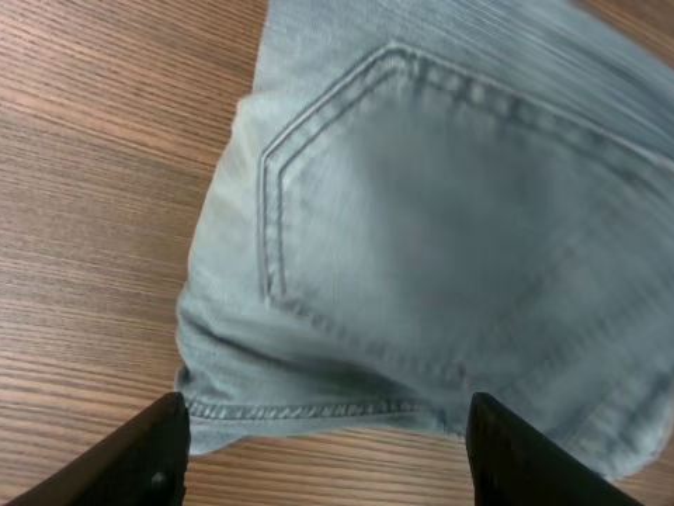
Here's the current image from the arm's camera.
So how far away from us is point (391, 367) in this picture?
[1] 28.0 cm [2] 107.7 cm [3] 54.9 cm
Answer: 1
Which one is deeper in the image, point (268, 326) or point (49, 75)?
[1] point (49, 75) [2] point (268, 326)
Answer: 2
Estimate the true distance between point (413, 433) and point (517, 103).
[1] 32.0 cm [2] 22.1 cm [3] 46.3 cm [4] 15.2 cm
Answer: 2
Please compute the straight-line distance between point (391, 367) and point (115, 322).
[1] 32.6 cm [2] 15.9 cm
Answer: 2
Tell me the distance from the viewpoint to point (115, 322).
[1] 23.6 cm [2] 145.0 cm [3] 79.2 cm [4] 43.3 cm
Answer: 1
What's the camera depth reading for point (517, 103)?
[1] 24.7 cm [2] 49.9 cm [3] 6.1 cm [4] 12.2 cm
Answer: 1
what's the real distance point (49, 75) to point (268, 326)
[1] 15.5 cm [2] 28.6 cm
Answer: 1
